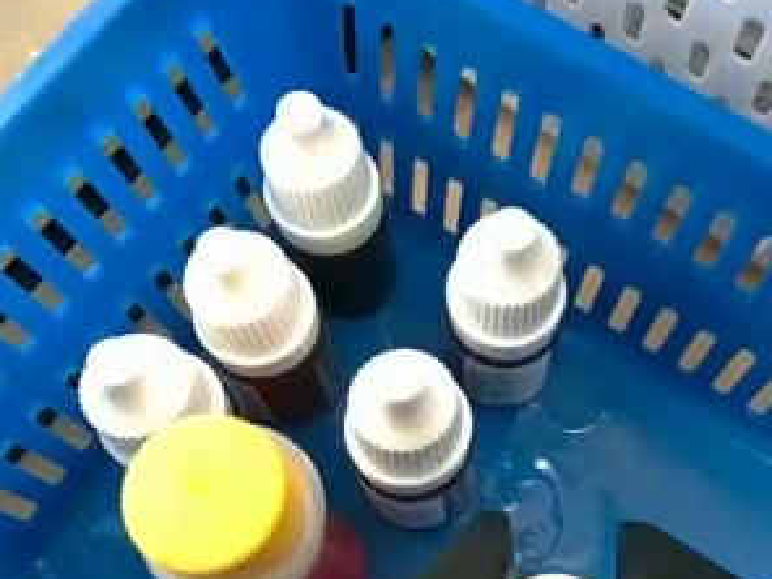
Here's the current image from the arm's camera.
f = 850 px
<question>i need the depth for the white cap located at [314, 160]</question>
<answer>Around 4.6 in</answer>
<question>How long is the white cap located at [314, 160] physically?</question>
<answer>Around 0.9 in</answer>
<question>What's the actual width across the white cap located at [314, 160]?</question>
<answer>Around 0.6 in</answer>
